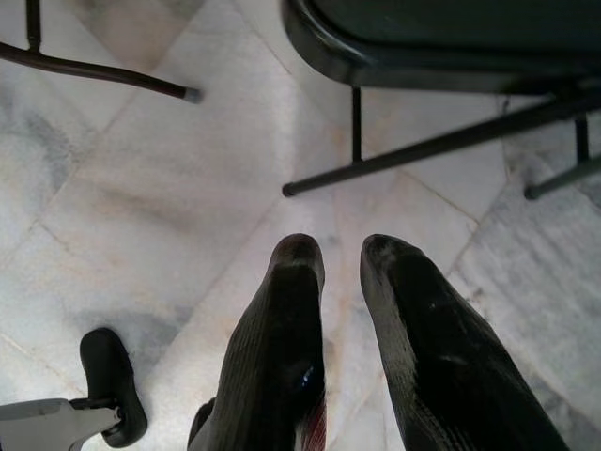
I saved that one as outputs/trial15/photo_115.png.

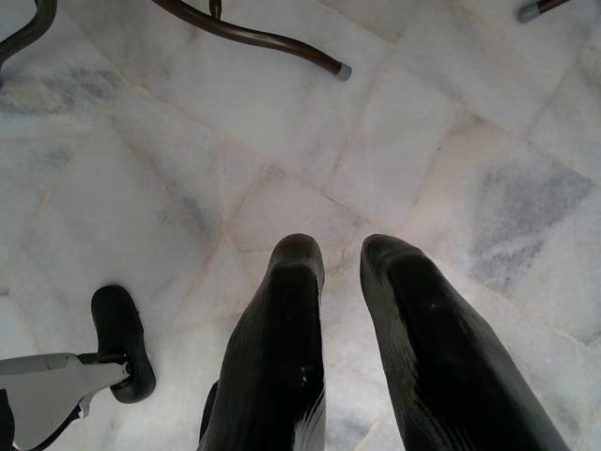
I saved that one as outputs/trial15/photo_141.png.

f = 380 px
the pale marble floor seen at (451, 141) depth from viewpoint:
66.8 centimetres.
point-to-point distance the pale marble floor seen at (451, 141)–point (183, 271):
52.1 centimetres.
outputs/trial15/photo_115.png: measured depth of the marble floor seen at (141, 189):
66.5 centimetres.
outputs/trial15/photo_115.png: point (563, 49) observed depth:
24.2 centimetres.
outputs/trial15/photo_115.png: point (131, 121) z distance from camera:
67.3 centimetres.
